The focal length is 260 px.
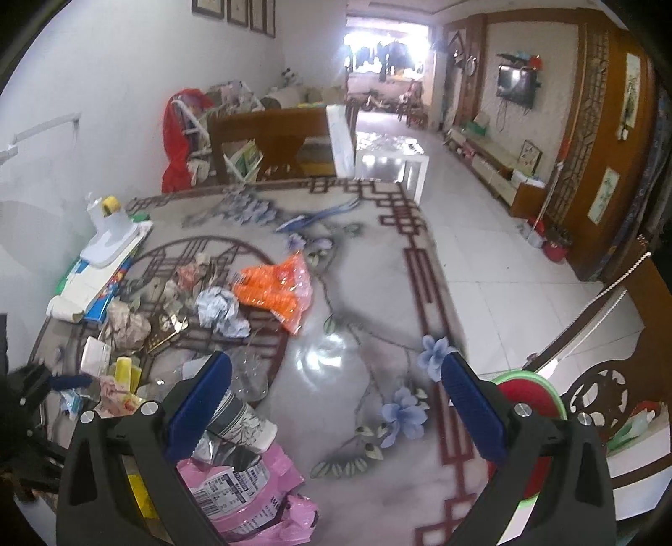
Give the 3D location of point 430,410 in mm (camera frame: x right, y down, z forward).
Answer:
(107, 145, 253)

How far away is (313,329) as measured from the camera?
32.9 cm

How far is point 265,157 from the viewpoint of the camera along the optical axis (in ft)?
2.05

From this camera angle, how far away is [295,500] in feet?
0.58

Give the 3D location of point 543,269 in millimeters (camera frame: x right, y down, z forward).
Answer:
(1540, -95, 1461)

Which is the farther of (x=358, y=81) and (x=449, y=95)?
(x=358, y=81)

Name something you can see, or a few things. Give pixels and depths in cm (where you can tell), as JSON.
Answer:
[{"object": "worktop", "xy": [357, 294], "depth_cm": 36.9}, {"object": "orange bag", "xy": [279, 290], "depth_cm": 32.9}, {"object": "red bin", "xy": [529, 399]}]

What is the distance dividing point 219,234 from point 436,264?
16.10 inches

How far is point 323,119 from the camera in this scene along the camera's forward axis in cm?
55.3

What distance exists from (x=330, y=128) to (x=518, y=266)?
160.5 centimetres

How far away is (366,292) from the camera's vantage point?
372mm

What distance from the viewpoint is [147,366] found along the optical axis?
0.28m

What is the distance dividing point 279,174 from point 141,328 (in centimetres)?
53.3

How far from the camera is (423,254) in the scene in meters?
0.43

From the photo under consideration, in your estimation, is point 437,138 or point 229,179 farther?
point 437,138

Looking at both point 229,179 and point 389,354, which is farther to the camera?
point 229,179

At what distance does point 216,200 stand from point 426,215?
5.370 feet

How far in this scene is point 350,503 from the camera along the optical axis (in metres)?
0.19
